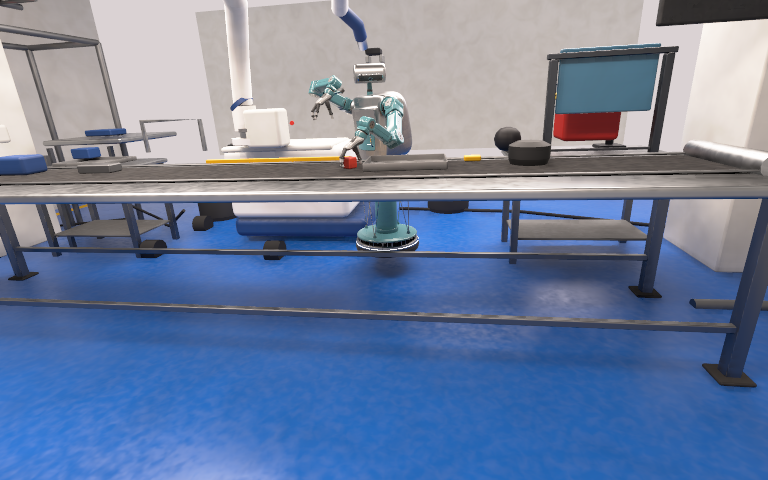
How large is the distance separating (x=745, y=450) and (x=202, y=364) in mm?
2228

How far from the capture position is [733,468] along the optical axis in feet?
4.364

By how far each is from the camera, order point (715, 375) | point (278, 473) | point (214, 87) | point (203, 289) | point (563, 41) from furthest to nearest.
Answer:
point (214, 87) → point (563, 41) → point (203, 289) → point (715, 375) → point (278, 473)

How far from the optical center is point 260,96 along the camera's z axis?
10177 millimetres

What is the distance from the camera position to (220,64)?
1006.6cm

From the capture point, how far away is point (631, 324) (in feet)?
5.634

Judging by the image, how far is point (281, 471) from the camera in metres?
1.396

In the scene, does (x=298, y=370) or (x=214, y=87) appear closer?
(x=298, y=370)

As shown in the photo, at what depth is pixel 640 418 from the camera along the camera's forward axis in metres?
1.549

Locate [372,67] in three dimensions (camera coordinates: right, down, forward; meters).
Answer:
(-0.072, -1.084, 2.545)

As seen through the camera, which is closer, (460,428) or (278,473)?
(278,473)

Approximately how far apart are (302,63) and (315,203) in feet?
24.601

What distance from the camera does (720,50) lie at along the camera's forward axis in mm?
2681

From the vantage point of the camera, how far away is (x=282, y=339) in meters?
2.183

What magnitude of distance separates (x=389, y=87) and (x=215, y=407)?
9.085 metres

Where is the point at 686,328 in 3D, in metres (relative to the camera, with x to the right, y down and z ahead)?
(1.260, 0.369, 1.686)

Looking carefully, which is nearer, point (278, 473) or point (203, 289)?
point (278, 473)

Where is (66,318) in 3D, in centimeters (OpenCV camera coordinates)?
(-197.4, 48.8, 251.8)

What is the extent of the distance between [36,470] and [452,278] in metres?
2.269

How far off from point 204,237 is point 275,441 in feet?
9.548

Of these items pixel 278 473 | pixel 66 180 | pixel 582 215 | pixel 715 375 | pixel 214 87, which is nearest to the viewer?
pixel 278 473

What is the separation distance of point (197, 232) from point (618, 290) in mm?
3765

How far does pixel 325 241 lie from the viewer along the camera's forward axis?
369.8 cm
